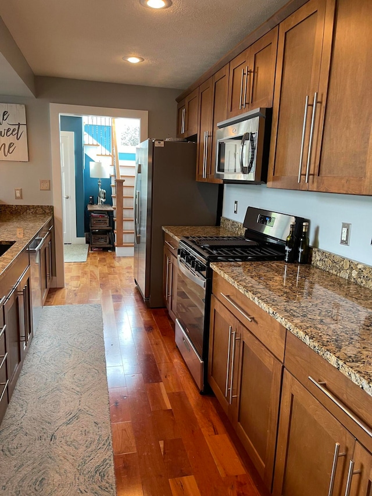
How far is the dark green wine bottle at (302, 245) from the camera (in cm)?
219.7
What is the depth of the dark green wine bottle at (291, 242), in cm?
226.2
